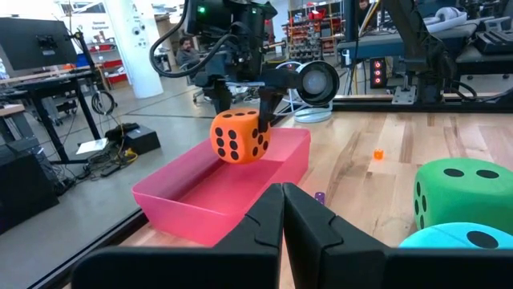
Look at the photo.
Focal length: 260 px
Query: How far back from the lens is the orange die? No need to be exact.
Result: 409 millimeters
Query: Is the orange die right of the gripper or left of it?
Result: left
